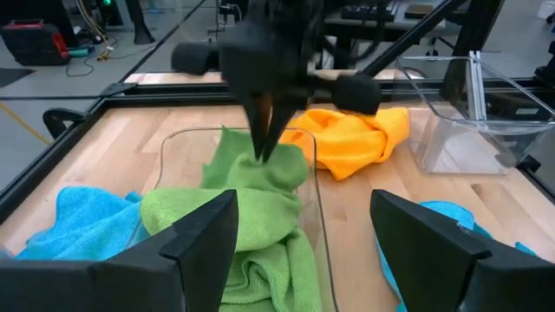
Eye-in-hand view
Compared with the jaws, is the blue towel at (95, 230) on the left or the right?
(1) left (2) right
1
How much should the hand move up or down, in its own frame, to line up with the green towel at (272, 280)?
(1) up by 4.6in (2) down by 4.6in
2
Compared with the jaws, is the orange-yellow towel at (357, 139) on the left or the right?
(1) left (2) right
2
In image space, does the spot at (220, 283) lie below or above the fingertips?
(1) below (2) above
1
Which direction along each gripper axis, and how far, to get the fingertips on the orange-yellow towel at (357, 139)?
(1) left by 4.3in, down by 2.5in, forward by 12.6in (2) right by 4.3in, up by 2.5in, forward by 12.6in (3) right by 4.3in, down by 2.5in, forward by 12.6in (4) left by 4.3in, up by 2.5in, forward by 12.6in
3
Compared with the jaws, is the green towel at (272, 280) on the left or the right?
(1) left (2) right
1
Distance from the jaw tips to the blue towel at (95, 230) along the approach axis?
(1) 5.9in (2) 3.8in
1
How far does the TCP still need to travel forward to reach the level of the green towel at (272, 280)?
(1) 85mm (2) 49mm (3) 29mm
1
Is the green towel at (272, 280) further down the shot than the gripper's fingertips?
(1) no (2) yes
2
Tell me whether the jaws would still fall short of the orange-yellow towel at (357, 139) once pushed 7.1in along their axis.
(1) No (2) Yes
2
